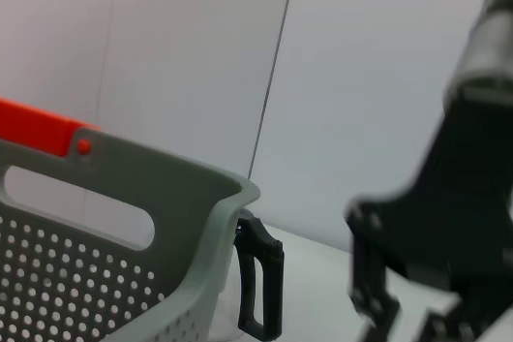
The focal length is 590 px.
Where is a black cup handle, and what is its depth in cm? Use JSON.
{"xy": [256, 242], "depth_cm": 50.0}
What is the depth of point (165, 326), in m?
0.222
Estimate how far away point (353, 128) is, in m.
0.875
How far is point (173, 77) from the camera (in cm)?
66.1
